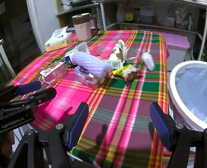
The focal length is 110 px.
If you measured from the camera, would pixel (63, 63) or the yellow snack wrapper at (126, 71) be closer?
The yellow snack wrapper at (126, 71)

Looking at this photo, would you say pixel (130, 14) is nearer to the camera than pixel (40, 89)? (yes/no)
No

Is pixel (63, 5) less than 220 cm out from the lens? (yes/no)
Yes

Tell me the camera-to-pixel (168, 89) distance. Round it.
21 cm

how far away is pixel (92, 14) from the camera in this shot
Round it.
103 cm

